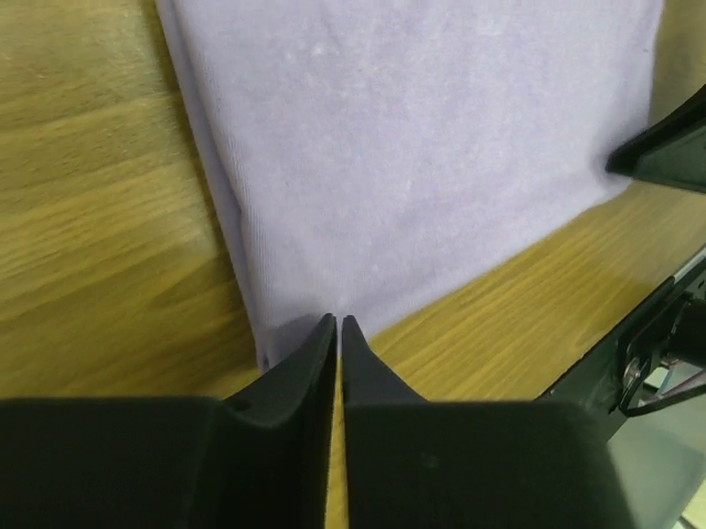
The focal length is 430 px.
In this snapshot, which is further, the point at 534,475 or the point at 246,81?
the point at 246,81

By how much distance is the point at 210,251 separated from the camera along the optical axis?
0.133 m

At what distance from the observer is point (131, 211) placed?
4.61 inches

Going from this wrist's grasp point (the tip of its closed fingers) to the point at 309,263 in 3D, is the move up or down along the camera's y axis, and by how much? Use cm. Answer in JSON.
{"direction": "up", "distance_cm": 2.1}

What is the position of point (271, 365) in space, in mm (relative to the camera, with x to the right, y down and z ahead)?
(-29, 33, 150)

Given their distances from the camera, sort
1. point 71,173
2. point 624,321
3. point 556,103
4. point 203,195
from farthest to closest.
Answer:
point 624,321 → point 556,103 → point 203,195 → point 71,173

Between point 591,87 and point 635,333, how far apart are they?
0.788ft

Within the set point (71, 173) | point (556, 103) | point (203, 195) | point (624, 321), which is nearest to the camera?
point (71, 173)

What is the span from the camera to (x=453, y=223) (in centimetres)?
18.7

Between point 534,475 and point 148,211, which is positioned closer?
point 534,475

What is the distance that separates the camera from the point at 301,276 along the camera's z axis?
0.147 metres

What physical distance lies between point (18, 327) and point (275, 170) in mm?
80

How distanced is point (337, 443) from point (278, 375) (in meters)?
0.049

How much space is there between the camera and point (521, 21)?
0.585ft

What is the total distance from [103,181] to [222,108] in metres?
0.037

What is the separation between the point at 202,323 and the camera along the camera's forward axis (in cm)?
13.8

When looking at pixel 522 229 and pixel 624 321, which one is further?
pixel 624 321

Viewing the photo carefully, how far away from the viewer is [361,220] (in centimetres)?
15.7

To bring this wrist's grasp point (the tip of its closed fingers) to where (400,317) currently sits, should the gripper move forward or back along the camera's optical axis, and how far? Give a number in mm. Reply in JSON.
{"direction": "forward", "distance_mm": 37}

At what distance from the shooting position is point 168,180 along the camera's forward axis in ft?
0.395

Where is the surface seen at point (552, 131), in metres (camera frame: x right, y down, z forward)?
(0.097, -0.068, 0.211)

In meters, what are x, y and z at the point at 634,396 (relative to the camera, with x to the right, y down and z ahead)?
(0.263, 0.119, 0.403)

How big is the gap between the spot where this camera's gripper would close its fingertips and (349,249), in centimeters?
2.8

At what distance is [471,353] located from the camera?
0.236 meters

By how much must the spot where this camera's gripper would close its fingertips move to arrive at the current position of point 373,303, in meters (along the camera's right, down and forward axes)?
(0.013, -0.005, 0.022)

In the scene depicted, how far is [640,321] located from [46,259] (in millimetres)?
431

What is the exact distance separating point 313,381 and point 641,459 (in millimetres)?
576
